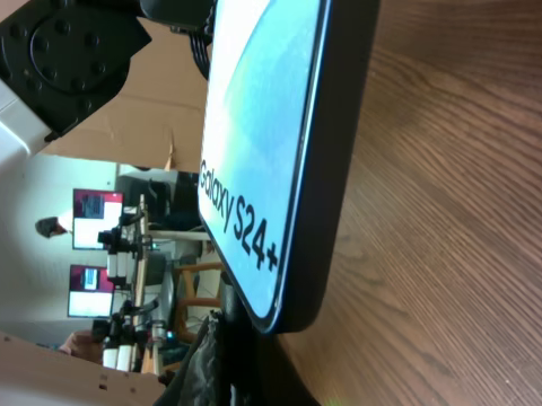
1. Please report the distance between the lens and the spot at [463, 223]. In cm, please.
24.3 centimetres.
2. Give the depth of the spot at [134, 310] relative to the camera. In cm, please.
190.7 centimetres.
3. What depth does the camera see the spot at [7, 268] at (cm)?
331.1 centimetres.
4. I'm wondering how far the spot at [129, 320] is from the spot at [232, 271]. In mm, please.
2060 millimetres.
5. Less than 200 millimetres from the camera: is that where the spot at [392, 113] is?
No.
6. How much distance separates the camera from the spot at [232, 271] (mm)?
77 millimetres.
